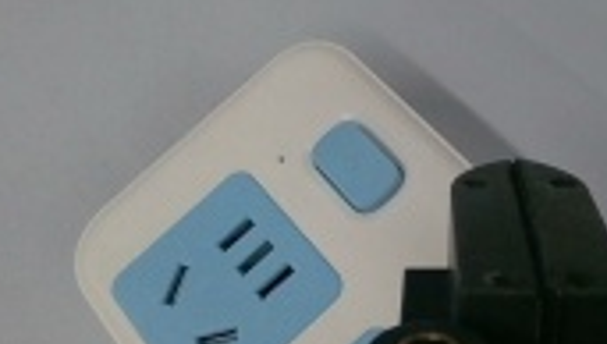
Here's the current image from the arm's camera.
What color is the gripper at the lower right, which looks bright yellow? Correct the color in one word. Black
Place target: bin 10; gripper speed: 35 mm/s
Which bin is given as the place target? Bin 10
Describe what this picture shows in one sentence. A white power strip with a blue socket panel and a blue button lies on a plain surface, with a black gripper at the lower right.
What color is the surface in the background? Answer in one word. Gray
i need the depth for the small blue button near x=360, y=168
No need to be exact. 145 mm
